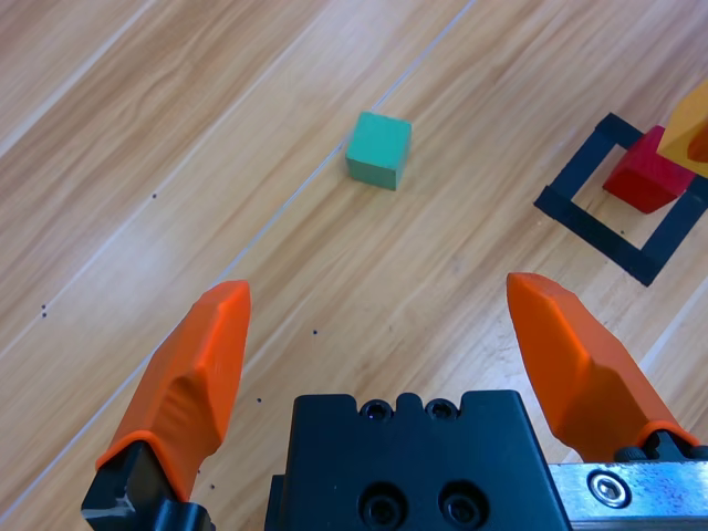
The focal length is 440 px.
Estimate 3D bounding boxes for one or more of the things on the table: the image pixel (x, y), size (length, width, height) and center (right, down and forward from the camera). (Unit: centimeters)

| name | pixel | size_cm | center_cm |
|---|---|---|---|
| green cube | [377, 152] | [4.5, 4.3, 4.1] | [2.2, -8.6, 34.3] |

